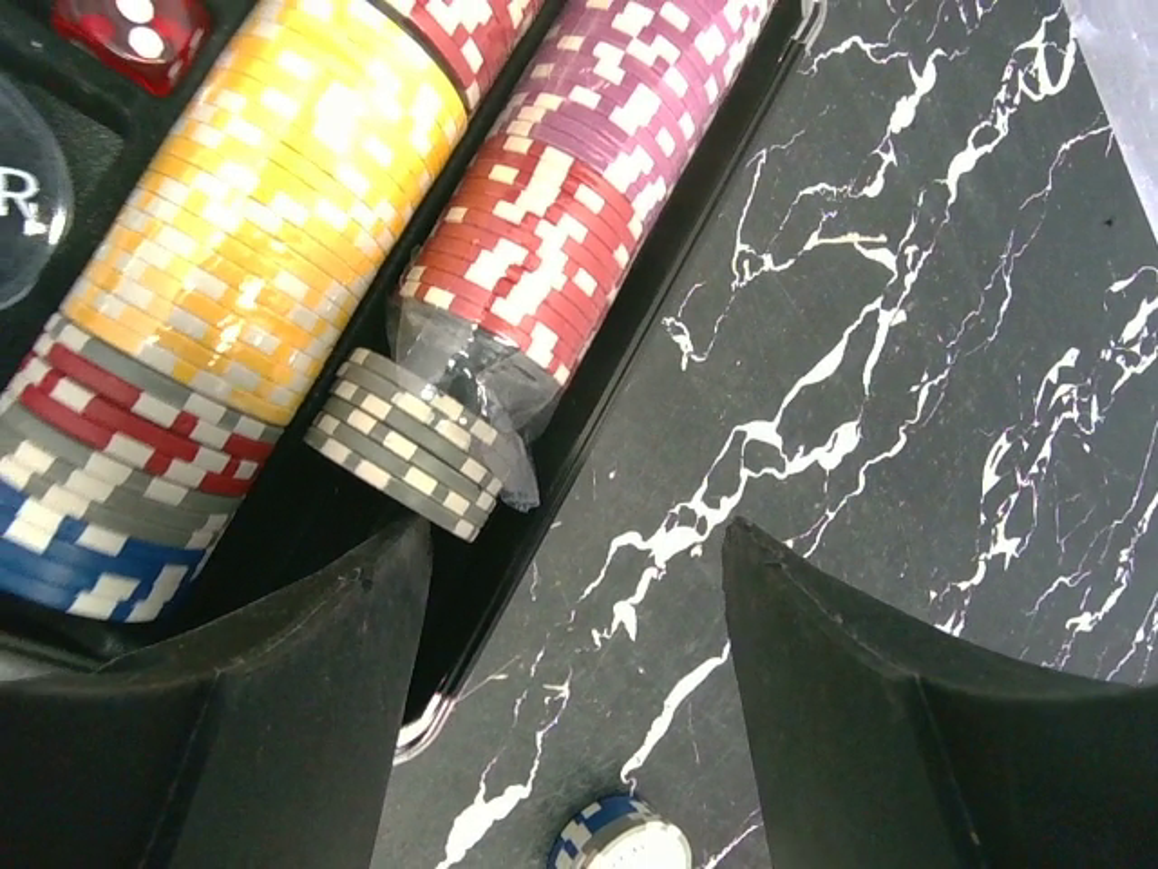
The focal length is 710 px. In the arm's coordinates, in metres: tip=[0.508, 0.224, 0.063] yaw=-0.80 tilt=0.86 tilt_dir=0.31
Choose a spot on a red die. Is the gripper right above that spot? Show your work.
Red die: at (151, 40)
Spot straight below the gripper: (557, 528)
Error right in the image ≈ -0.073 m
Error up in the image ≈ 0.089 m
Image right, in the arm's axes = (cos(yaw), sin(yaw)) = (cos(-0.80), sin(-0.80)) = (0.697, -0.717)
Image up, in the arm's axes = (-sin(yaw), cos(yaw)) = (0.717, 0.697)
Move = error right × image right + error up × image up = -0.073 × (0.697, -0.717) + 0.089 × (0.717, 0.697) = (0.013, 0.114) m
Target = tip + move = (0.508, 0.224) + (0.013, 0.114) = (0.521, 0.338) m
Distance to move = √(0.013² + 0.114²) = 0.115 m
Lined up (within 0.02 m)? 0.115 ≥ 0.02, so no
